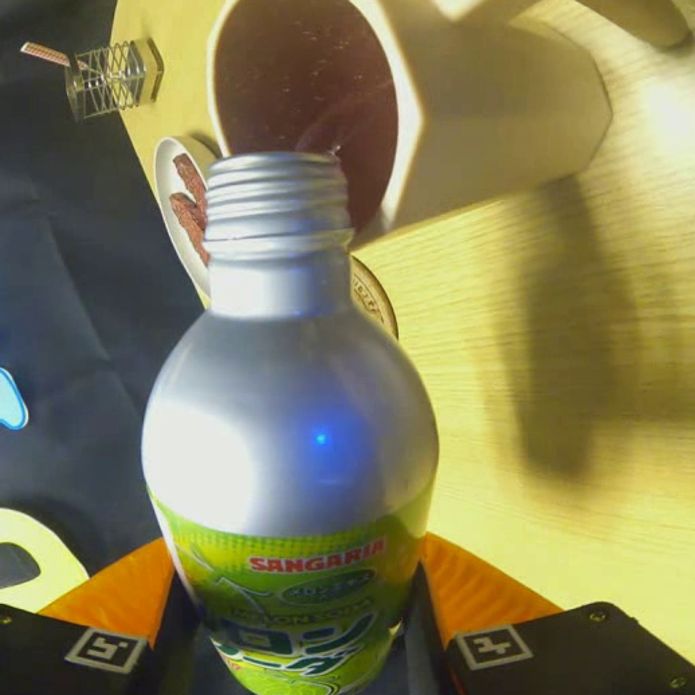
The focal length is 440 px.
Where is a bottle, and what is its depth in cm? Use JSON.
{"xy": [286, 428], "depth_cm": 7.3}
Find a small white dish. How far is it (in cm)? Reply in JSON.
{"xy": [173, 146], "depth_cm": 39.4}
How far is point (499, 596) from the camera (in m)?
0.089
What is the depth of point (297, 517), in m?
0.073
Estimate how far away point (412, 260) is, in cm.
23.1
